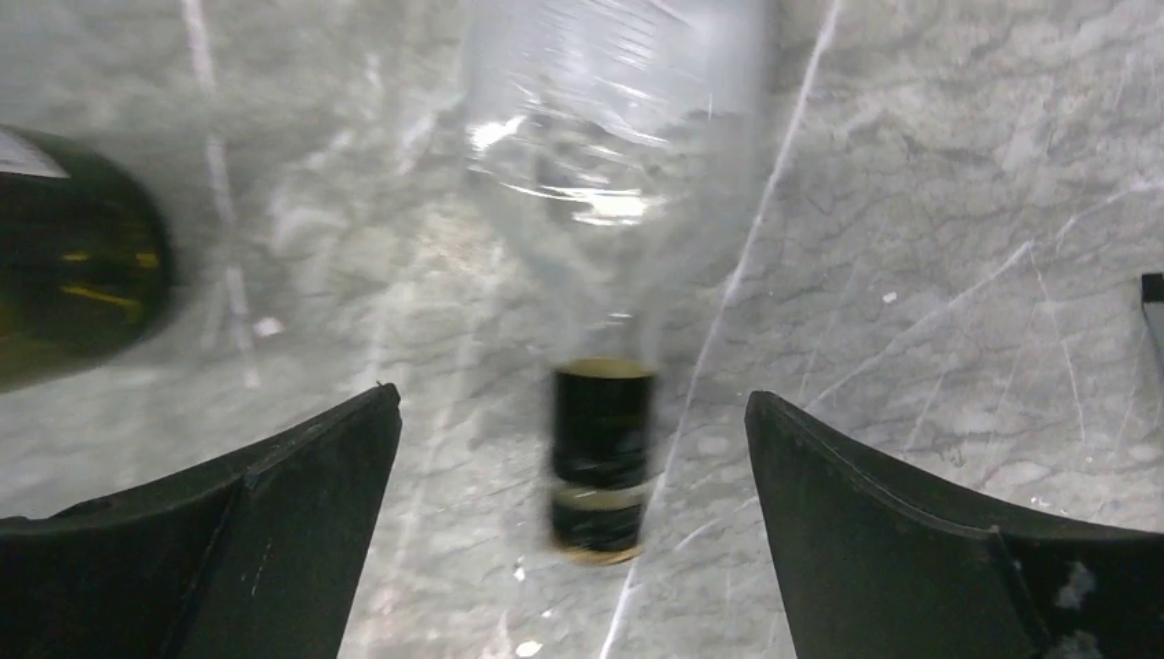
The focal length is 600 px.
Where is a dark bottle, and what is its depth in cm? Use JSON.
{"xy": [87, 260], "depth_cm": 15.6}
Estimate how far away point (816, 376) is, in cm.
19.4
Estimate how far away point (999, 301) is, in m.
0.189
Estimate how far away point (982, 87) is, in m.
0.180
